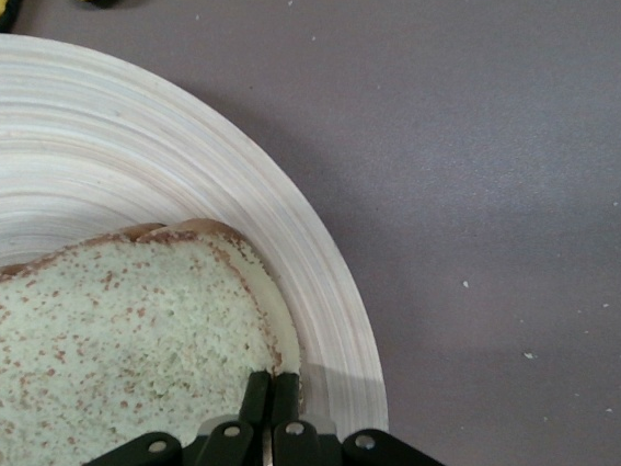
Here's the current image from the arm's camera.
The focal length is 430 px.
Query: what is distance of pixel (486, 321) to the camera
Result: 19.3 centimeters.
Query: The bread at (114, 340) or pixel (337, 183), farther from camera?
Result: Pixel (337, 183).
Query: How much distance separates the camera from pixel (64, 256)?
Result: 15.3 centimeters.
Query: Estimate the distance between the camera and pixel (124, 383).
Result: 15.6 centimeters.
Query: Quick one: depth of pixel (8, 118)?
Result: 16.1 centimeters.
Query: I want to know how far pixel (1, 104) is from the camera.
Result: 15.8 centimeters.
